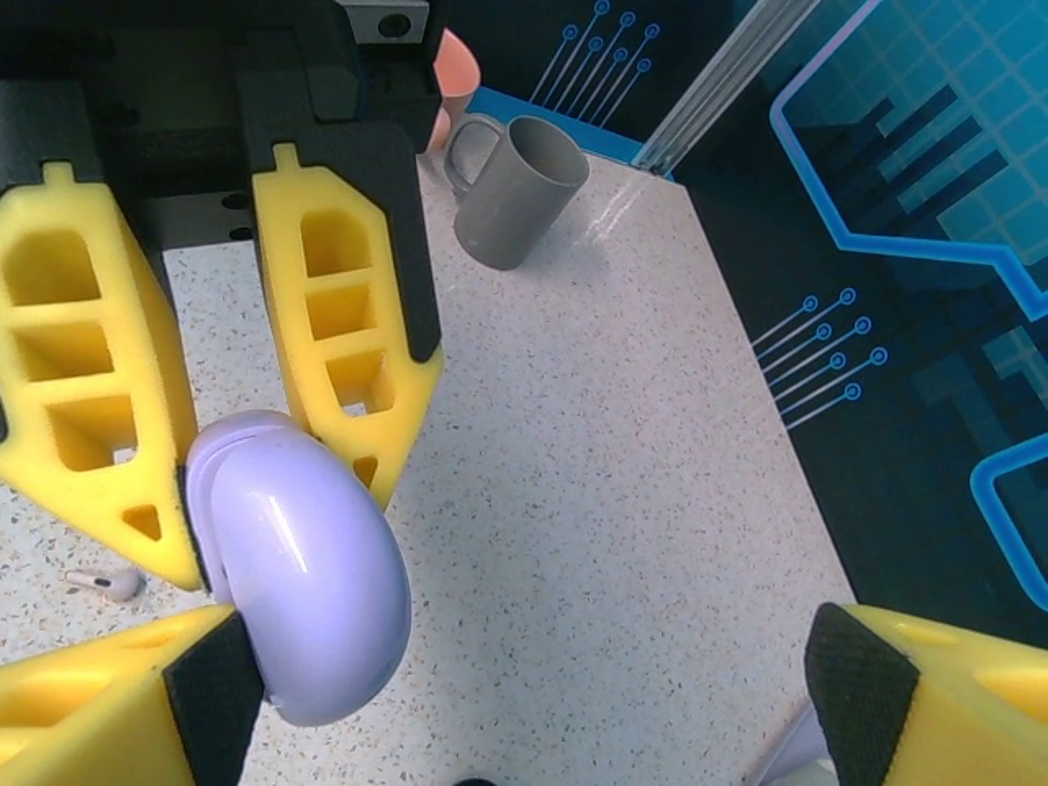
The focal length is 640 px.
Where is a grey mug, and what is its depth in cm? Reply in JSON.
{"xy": [529, 189], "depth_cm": 52.1}
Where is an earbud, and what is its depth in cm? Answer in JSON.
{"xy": [121, 585], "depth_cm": 32.8}
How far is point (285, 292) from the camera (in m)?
0.101
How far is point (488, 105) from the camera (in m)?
0.762
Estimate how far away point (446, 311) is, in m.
0.546
